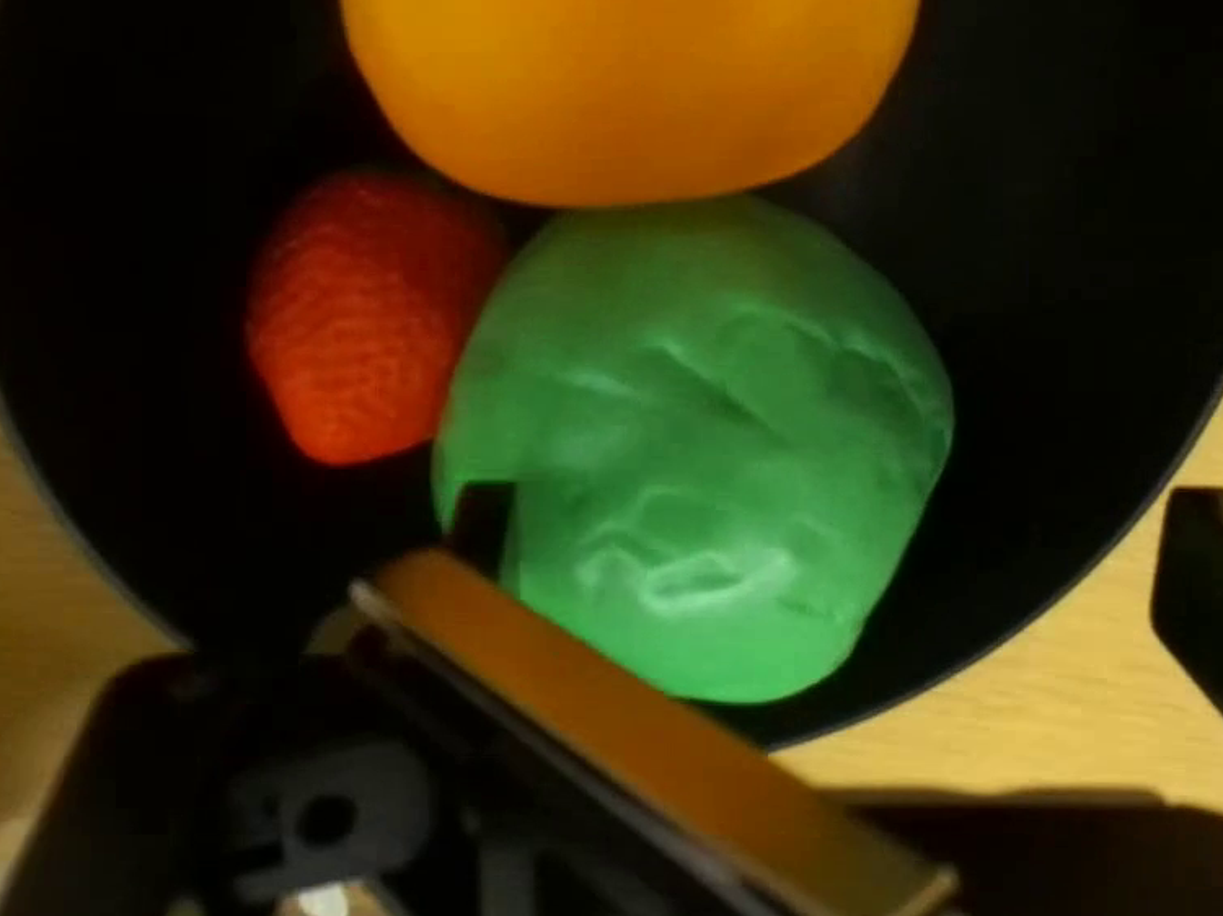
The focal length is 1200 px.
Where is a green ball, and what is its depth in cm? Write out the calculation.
Position in the image: (702, 434)
Endpoints: (480, 313), (906, 550)
Size in pixels = √((906 − 480)² + (550 − 313)²) = 487 px
Physical size ≈ 6.8 cm
Distance = focal length × physical size / size in pixels = 1200 × 6.8 / 487 = 16.8 cm
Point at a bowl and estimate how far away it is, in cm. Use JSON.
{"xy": [1093, 175], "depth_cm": 19.0}
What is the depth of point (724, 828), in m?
0.082
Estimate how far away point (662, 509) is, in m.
0.152
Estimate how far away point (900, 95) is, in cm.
20.8
